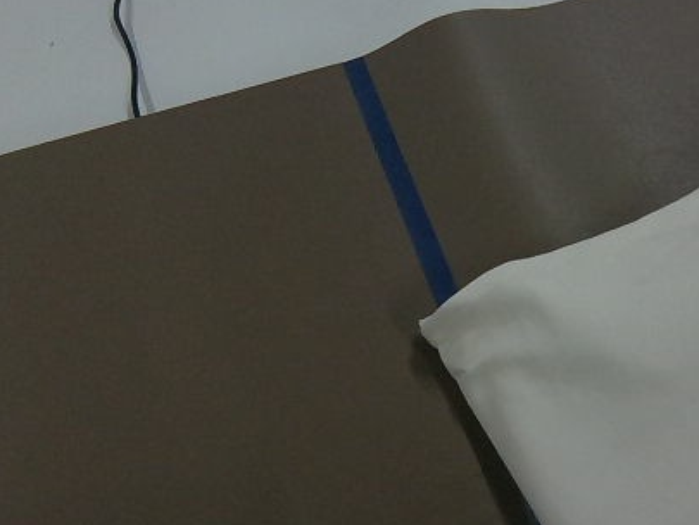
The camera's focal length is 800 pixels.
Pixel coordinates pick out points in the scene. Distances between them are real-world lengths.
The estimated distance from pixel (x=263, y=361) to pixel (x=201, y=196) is 0.083 meters.
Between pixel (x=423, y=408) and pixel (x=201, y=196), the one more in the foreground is pixel (x=423, y=408).
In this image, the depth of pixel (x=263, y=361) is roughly 0.307 meters.
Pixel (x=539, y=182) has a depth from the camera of 0.334 meters.
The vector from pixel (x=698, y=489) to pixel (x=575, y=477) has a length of 0.041 meters.
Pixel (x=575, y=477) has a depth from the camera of 0.274 meters.
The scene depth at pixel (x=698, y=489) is 0.268 meters.
